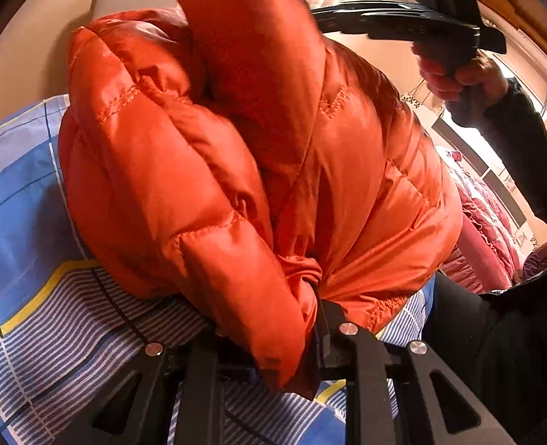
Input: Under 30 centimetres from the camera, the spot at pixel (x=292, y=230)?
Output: yes
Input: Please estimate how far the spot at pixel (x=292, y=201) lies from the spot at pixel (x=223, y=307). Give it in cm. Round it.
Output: approx. 6 centimetres
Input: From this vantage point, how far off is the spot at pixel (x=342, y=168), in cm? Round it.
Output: approx. 10 centimetres
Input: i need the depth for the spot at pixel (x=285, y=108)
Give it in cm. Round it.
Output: approx. 9 centimetres
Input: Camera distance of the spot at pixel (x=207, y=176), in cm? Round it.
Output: approx. 8 centimetres
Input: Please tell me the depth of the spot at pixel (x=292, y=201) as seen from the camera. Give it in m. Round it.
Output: approx. 0.10 metres
